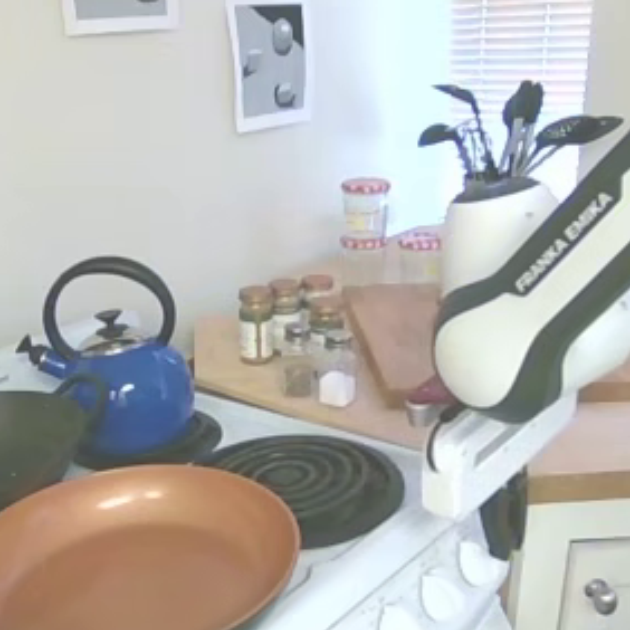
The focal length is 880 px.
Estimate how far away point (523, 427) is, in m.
0.75
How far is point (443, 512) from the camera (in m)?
0.71
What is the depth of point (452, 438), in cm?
69.4
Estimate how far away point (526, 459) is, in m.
0.76
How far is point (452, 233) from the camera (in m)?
0.67
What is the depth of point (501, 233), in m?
0.65
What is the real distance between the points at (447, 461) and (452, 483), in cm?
1.8
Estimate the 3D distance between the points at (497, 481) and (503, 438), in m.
0.04
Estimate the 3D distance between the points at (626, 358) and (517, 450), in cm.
17.0
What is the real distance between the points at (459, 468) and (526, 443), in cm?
10.3
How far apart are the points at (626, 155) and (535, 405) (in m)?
0.17
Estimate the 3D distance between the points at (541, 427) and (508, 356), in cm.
25.0
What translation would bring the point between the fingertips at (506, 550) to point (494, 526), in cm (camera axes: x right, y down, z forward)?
-1.8, -2.6, -2.2
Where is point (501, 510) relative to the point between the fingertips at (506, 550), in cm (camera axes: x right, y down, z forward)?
-1.9, -4.3, -4.1
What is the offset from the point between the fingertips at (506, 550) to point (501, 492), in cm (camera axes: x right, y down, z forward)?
-2.4, -6.1, -5.5
